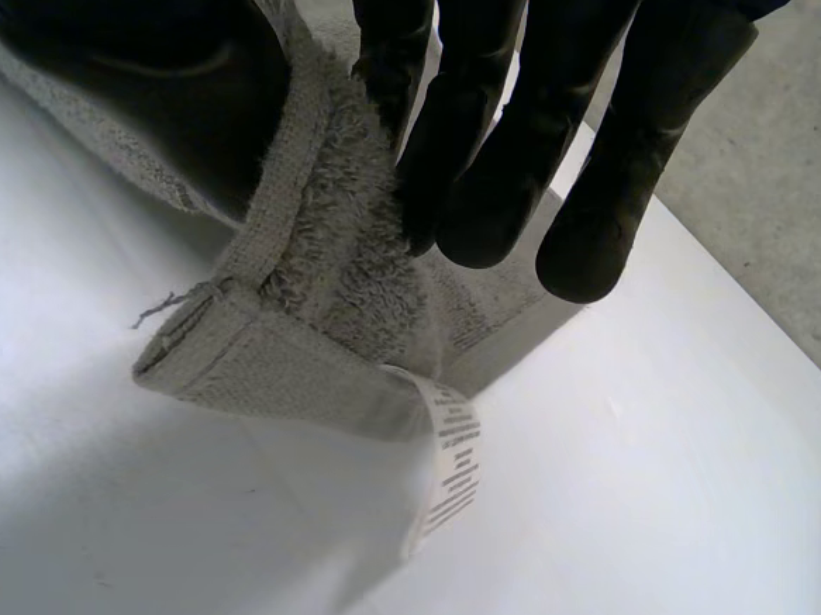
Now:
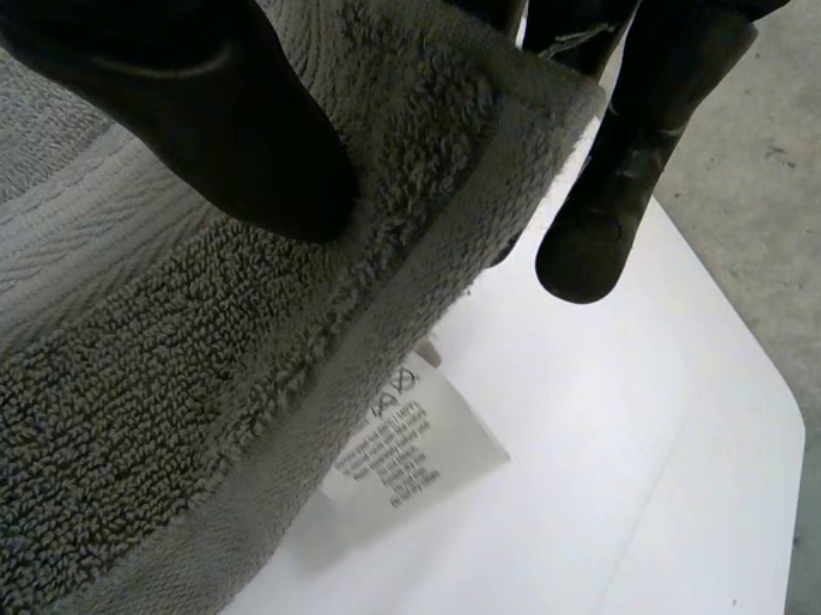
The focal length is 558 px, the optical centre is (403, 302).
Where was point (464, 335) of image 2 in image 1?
[613, 445]
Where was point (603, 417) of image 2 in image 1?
[750, 513]
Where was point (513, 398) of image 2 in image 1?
[670, 506]
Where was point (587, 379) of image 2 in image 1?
[726, 473]
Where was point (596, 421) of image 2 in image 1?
[746, 519]
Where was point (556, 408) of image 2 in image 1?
[709, 511]
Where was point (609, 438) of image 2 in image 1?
[762, 536]
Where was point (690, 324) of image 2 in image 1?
[792, 396]
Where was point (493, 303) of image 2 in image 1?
[628, 405]
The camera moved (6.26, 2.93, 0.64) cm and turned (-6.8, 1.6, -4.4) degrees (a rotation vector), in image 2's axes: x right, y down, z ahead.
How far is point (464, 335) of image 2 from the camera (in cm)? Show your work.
Same point in image 1: (613, 445)
Lens distortion: small
Without the rotation = (613, 445) rotated by (6.8, -1.6, 4.4) degrees = (582, 390)
Disparity in x = 582 - 464 = 118 px
Pixels from centre = 582 - 403 = 179 px
Depth = (focal length * move right - pixels from centre * move ahead) / disparity = (558 * 6.26 - 179 * 0.64) / 118 = (3493.08 - 114.56) / 118 = 3378.52 / 118 = 28.6 cm
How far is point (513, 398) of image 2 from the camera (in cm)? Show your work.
Same point in image 1: (670, 506)
Lens distortion: small
Without the rotation = (670, 506) rotated by (6.8, -1.6, 4.4) degrees = (629, 450)
Disparity in x = 629 - 513 = 116 px
Pixels from centre = 629 - 403 = 226 px
Depth = (focal length * move right - pixels from centre * move ahead) / disparity = (558 * 6.26 - 226 * 0.64) / 116 = (3493.08 - 144.64) / 116 = 3348.44 / 116 = 28.9 cm
